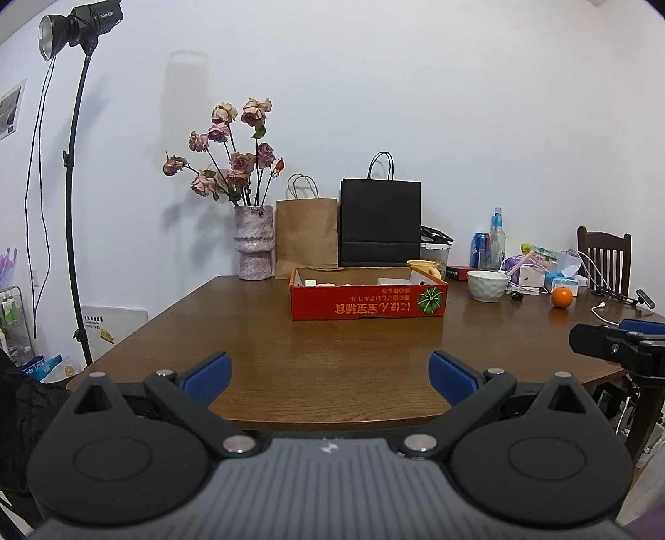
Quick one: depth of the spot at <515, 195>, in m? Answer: 1.040 m
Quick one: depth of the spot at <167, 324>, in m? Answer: 0.561 m
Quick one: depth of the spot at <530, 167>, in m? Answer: 1.015 m
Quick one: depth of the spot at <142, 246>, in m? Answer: 1.056 m
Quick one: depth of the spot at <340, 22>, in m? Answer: 0.897 m
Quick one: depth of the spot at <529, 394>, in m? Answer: 0.078 m
